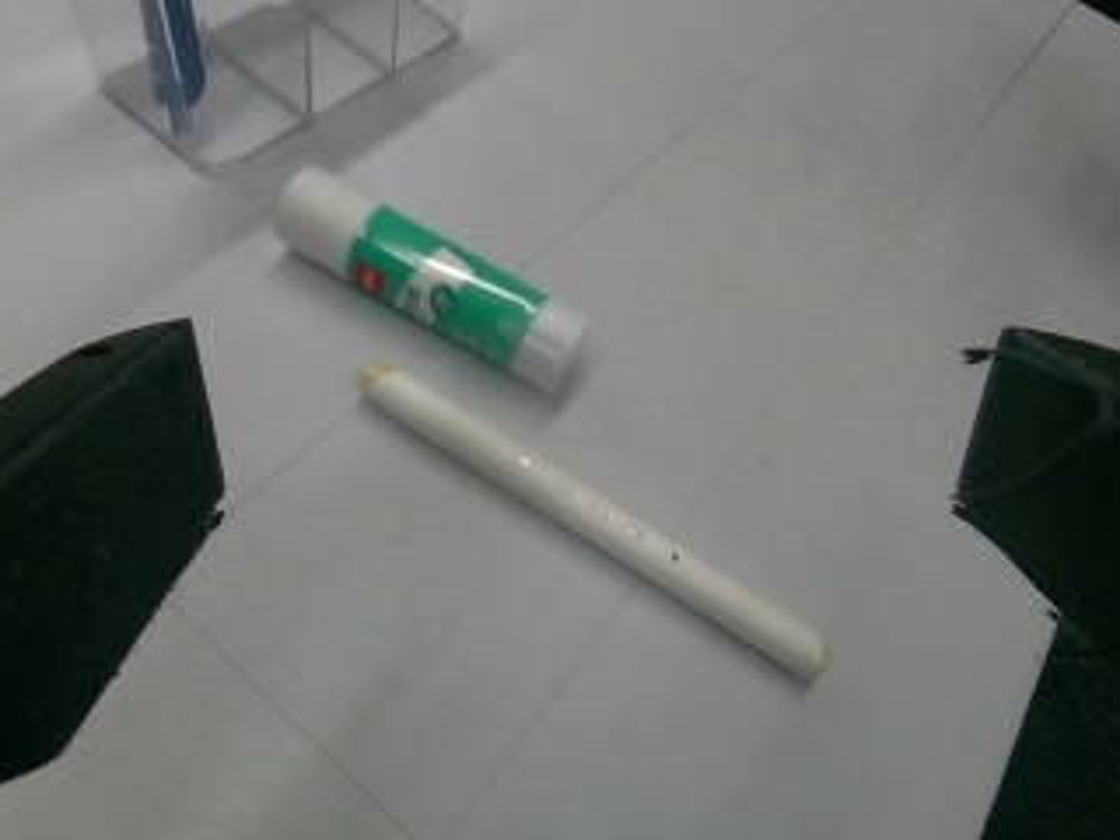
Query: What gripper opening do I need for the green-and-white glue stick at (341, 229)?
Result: 2.4cm
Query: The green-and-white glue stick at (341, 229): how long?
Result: 9.6cm
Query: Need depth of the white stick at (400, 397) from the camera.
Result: 21.1cm
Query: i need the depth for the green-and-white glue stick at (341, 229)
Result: 21.9cm
